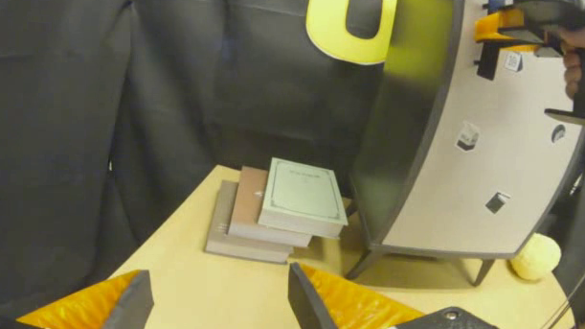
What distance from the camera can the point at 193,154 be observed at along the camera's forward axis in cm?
92.1

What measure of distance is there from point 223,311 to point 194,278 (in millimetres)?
88

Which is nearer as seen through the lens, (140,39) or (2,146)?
(2,146)

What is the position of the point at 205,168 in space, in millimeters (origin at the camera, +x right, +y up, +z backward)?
(-277, -17, -953)

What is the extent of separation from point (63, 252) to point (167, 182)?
43.0 centimetres

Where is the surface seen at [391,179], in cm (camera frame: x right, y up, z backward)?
(18.0, -3.5, -53.6)

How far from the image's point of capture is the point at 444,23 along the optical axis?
39.7cm

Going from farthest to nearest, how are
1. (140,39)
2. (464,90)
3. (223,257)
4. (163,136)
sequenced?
(163,136), (140,39), (223,257), (464,90)

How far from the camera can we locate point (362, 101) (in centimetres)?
87.0

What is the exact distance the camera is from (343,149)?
932 millimetres

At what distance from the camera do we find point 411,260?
695 mm

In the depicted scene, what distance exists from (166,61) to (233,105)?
0.254m

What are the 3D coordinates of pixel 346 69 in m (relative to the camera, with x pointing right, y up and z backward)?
(0.166, 0.302, -0.841)

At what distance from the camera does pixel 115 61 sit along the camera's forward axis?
0.691 metres

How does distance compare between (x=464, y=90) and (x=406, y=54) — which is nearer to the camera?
(x=464, y=90)

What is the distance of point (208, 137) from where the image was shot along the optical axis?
0.920 metres

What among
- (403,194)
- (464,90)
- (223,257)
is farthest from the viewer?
(223,257)

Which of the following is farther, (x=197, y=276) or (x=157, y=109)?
(x=157, y=109)

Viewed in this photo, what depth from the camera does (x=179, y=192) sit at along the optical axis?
95.3cm

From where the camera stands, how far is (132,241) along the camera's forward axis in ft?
3.254

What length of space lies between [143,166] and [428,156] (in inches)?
33.21

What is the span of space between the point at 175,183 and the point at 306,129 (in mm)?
461

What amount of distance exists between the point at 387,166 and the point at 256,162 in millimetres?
483
